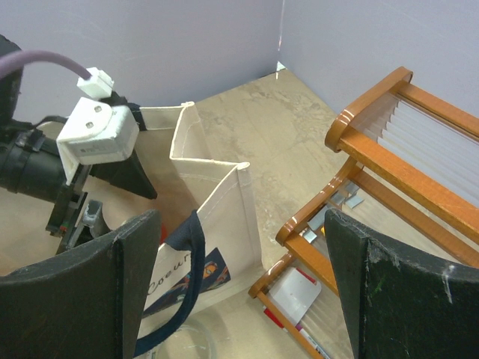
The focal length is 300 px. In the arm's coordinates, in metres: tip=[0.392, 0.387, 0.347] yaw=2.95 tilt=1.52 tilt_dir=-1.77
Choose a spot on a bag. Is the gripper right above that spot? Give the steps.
Bag: at (190, 181)
Where the gripper would land: (244, 331)
Error right in the picture ~ -0.052 m
Error up in the picture ~ 0.098 m
Picture right, in the arm's axes = (cos(yaw), sin(yaw)) = (cos(2.95), sin(2.95)) = (-0.982, 0.190)
Picture up, in the arm's axes = (-sin(yaw), cos(yaw)) = (-0.190, -0.982)
Move = error right * picture right + error up * picture up = -0.052 * (-0.982, 0.190) + 0.098 * (-0.190, -0.982) = (0.032, -0.106) m
Target = tip + move = (0.392, 0.387) + (0.032, -0.106) = (0.424, 0.281) m
Length of the move = sqrt(0.032**2 + (-0.106)**2) = 0.111 m
Lined up (within 0.02 m)? 0.111 >= 0.02, so no
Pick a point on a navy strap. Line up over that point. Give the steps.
Navy strap: at (187, 237)
Where the gripper would land: (244, 331)
Error right in the picture ~ -0.042 m
Error up in the picture ~ 0.022 m
Picture right, in the arm's axes = (cos(yaw), sin(yaw)) = (cos(2.95), sin(2.95)) = (-0.982, 0.190)
Picture up, in the arm's axes = (-sin(yaw), cos(yaw)) = (-0.190, -0.982)
Move = error right * picture right + error up * picture up = -0.042 * (-0.982, 0.190) + 0.022 * (-0.190, -0.982) = (0.037, -0.030) m
Target = tip + move = (0.392, 0.387) + (0.037, -0.030) = (0.429, 0.357) m
Length of the move = sqrt(0.037**2 + (-0.030)**2) = 0.048 m
Lined up before moving (within 0.02 m)? 0.048 >= 0.02, so no
